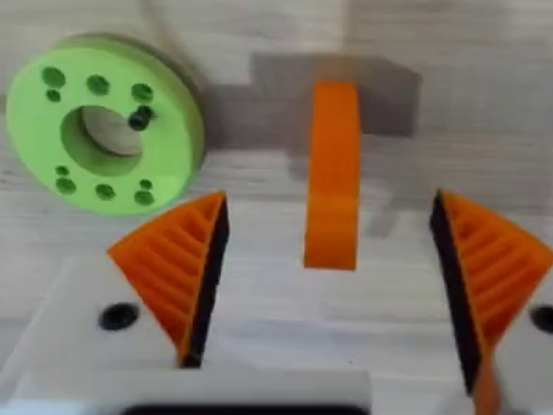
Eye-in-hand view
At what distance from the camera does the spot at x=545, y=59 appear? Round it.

Close to 22 cm.

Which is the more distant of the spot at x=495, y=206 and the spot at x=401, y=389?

It's the spot at x=401, y=389.

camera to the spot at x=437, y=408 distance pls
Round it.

38 cm, roughly.

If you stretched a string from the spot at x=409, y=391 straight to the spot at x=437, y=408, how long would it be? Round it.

Just about 3 cm.

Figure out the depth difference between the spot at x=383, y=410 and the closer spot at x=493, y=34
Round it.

16 cm farther.

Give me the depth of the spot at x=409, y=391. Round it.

I'd say 37 cm.

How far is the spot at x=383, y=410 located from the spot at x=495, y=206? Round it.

~19 cm

